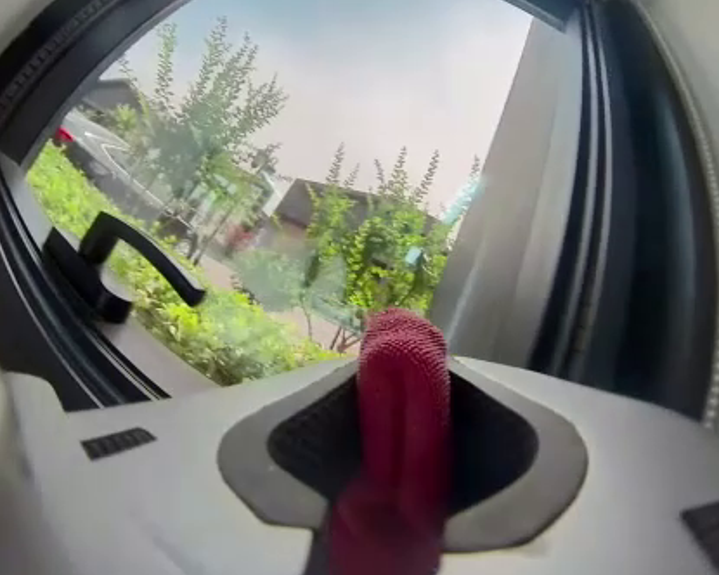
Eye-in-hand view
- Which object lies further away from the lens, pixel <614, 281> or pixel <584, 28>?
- pixel <584, 28>
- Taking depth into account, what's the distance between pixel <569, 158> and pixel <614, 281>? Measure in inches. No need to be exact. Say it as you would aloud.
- five inches
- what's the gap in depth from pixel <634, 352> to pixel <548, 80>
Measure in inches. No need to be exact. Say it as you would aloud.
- seven inches
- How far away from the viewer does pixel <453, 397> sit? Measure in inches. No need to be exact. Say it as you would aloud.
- four inches
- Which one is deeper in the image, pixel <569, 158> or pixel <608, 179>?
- pixel <569, 158>
